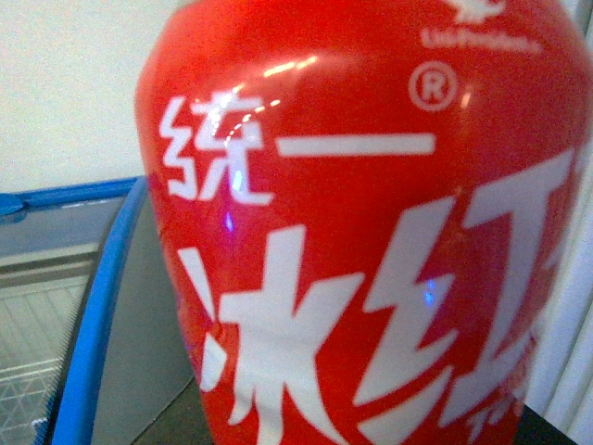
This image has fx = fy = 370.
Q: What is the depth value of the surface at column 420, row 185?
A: about 8.1 cm
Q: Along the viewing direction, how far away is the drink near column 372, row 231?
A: about 8.1 cm
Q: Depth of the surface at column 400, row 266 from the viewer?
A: about 8.2 cm
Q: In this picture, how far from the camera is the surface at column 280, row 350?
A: about 8.1 cm
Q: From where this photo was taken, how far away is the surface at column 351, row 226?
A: about 8.1 cm
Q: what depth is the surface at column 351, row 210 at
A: about 8.1 cm
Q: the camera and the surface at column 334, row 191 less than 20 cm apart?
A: yes
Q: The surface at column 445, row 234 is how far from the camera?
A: about 8.3 cm
